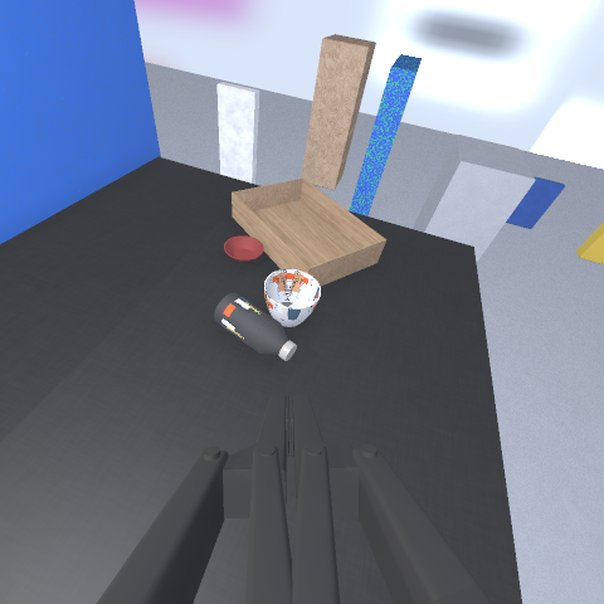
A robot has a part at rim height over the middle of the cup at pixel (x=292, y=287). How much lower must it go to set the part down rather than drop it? 66 millimetres
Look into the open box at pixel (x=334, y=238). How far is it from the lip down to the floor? 62 millimetres
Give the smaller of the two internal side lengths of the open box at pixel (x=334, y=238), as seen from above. 208 millimetres
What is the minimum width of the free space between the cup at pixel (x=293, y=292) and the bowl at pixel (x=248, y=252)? 101 millimetres
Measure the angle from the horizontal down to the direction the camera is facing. 46°
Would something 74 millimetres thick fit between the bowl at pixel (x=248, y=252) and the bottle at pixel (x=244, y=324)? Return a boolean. True
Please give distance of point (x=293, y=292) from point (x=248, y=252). 165 millimetres
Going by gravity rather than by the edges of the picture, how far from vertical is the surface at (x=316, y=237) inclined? 90°
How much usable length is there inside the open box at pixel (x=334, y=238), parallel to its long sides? 299 millimetres
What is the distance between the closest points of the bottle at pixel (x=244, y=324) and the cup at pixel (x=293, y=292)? 10 millimetres
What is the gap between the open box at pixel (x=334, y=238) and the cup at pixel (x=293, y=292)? 18 millimetres
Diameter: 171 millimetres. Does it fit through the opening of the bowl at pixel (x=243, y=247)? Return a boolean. False
